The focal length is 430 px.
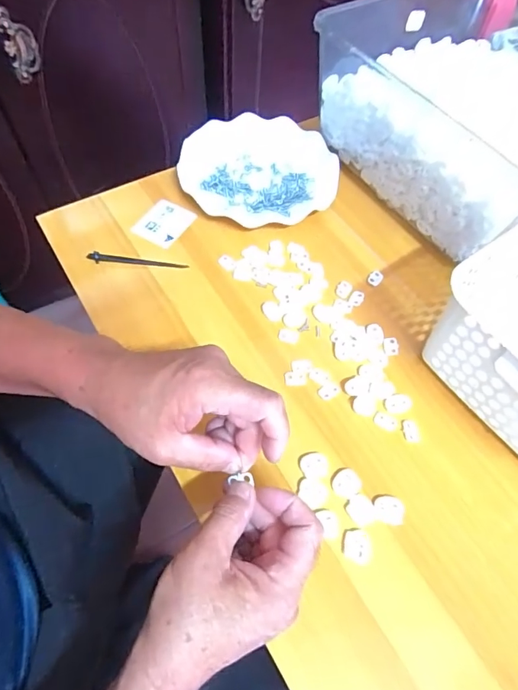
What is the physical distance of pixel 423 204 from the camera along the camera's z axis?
45.9 centimetres

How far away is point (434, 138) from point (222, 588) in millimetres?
412

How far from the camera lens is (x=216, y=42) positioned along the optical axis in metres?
0.742

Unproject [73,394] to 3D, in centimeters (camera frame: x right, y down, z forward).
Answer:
(-12.3, 3.3, 28.6)

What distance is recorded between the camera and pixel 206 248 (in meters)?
0.472

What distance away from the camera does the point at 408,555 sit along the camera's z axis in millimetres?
335

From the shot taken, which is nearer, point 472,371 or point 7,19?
point 472,371

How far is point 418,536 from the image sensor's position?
343 millimetres

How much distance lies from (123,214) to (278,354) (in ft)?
0.815

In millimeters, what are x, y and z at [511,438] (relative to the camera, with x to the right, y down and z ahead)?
(211, 78, 363)

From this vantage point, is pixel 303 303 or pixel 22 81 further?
pixel 22 81

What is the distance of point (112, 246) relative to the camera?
46.8cm

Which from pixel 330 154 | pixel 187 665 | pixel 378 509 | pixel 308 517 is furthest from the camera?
pixel 330 154

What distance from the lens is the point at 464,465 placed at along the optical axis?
0.371 m

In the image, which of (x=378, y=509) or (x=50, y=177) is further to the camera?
(x=50, y=177)

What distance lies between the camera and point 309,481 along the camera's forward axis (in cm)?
35.5

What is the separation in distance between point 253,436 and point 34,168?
2.077 ft

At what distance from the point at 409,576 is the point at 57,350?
12.02 inches

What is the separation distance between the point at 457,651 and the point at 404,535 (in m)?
0.080

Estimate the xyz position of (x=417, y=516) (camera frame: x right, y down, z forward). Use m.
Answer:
(0.128, 0.139, 0.350)

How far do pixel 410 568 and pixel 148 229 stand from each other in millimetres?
413

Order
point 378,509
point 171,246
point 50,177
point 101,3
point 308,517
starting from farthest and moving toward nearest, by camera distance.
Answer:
point 50,177
point 101,3
point 171,246
point 378,509
point 308,517

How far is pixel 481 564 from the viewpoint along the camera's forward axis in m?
0.336
